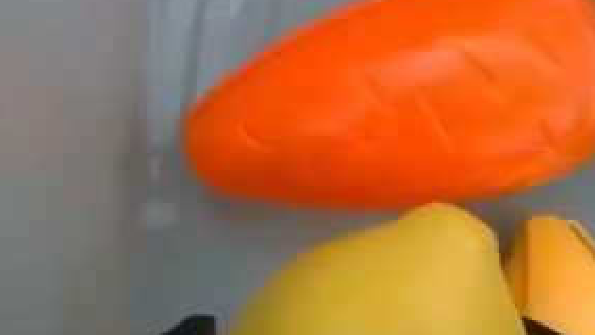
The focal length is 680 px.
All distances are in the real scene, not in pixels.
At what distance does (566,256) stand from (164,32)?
0.083 metres

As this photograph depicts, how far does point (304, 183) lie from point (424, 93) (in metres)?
0.023

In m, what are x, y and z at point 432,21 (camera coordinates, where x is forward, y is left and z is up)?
(0.101, -0.020, 0.021)

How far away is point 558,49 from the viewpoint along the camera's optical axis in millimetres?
100

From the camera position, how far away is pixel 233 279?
0.428 feet

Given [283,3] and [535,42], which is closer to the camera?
[535,42]

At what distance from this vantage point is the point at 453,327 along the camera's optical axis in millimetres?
77

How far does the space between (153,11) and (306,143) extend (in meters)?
0.046

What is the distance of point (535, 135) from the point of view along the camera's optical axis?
102mm

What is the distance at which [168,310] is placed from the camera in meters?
0.130

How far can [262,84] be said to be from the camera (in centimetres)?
10.7

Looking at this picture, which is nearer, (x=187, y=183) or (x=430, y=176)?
(x=430, y=176)

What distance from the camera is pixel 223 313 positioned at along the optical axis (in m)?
0.130

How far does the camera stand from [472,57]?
10.0 centimetres

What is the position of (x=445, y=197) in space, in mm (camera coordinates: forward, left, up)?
(106, -23, -5)

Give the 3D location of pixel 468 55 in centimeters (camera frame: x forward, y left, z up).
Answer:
(10.0, -2.5, 1.6)

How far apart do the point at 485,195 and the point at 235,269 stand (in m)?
0.050

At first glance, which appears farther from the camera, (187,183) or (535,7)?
(187,183)

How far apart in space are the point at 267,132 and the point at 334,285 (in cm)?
3.3

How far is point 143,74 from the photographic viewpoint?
12.8 cm
